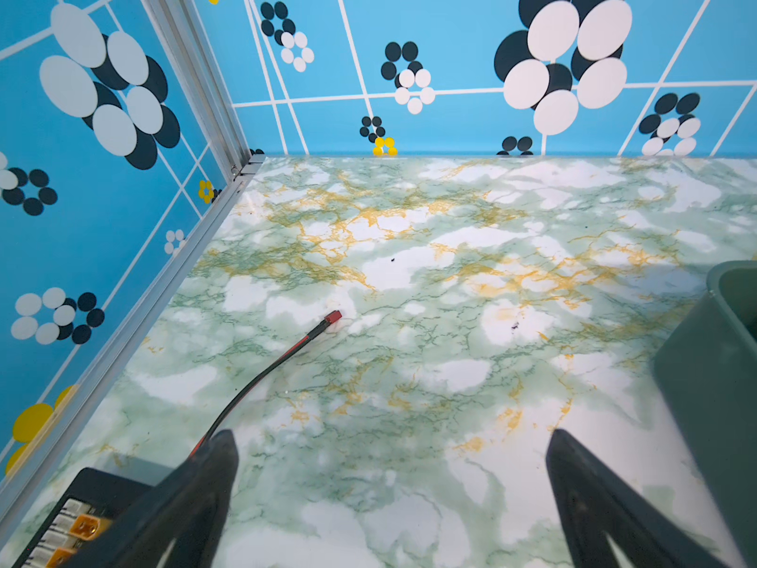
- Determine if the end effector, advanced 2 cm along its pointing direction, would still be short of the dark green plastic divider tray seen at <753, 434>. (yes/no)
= Yes
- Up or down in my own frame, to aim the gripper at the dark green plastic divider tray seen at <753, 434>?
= Down
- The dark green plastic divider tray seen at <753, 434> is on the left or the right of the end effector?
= right
